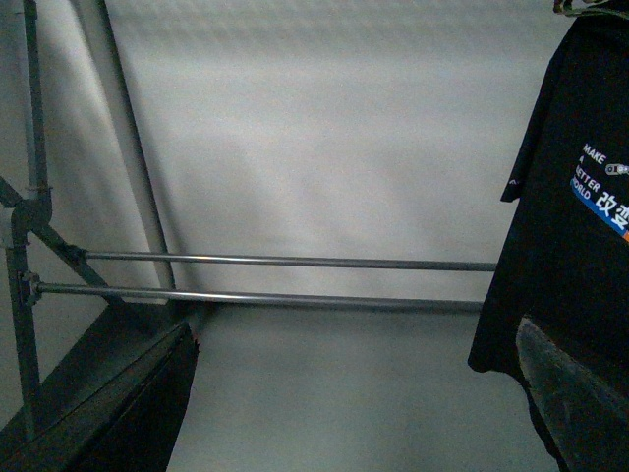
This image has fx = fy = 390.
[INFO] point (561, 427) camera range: 84 mm.
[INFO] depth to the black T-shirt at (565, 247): 677 mm.
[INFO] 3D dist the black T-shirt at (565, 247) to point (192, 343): 743 mm.
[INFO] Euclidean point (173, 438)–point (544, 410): 85 mm.
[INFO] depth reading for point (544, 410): 88 mm.
